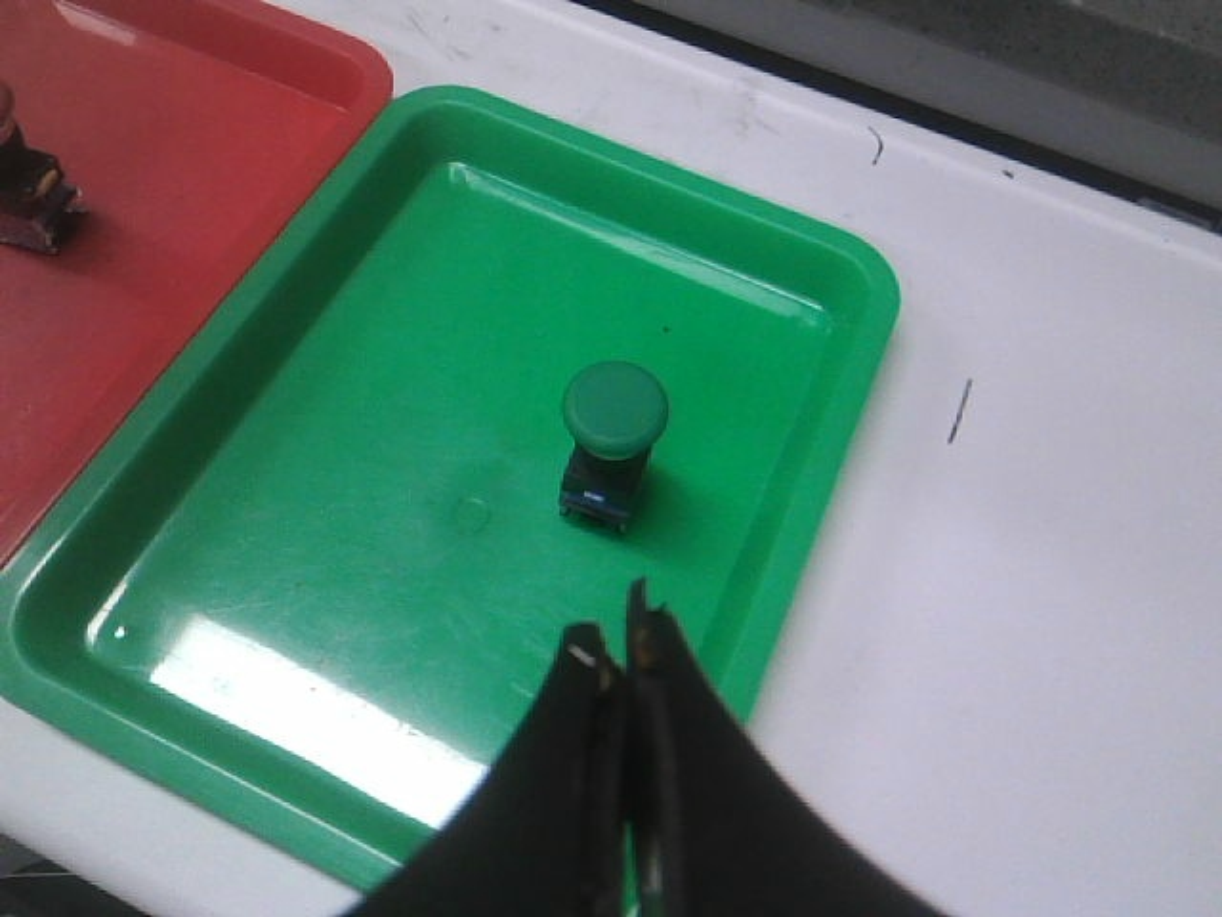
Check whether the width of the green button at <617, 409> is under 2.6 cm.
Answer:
No
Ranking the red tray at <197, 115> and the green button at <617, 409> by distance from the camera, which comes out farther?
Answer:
The red tray
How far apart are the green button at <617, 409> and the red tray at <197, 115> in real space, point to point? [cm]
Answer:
29.6 cm
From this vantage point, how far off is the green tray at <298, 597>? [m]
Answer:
0.363 m
